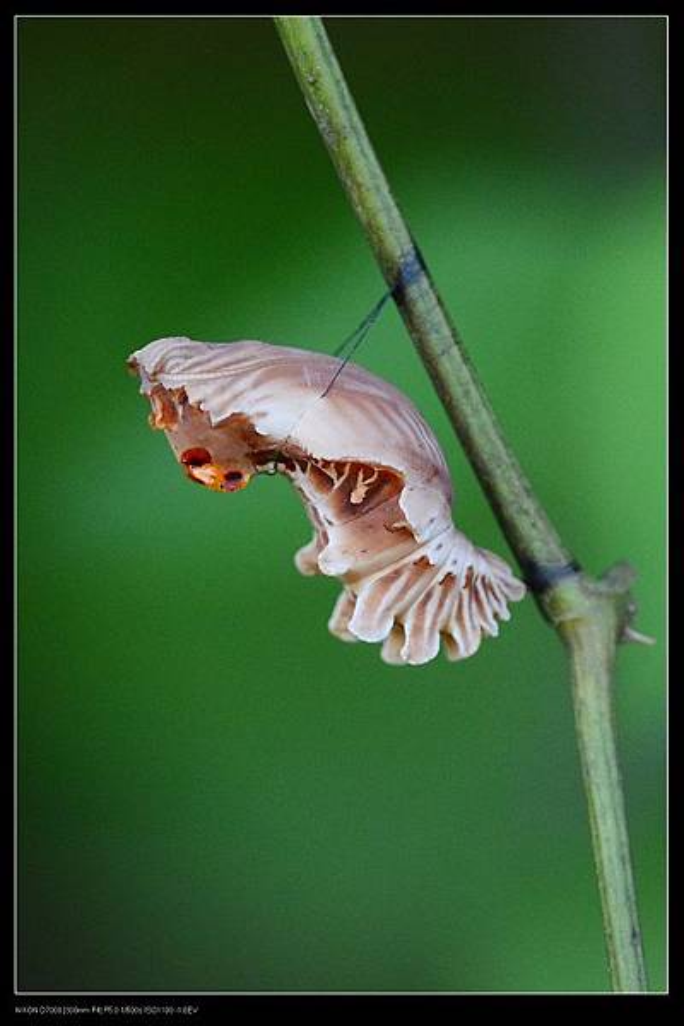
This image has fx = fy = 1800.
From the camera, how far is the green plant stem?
11.2 centimeters
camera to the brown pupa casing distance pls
11.5 centimeters
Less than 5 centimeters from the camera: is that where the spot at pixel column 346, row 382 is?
Nope
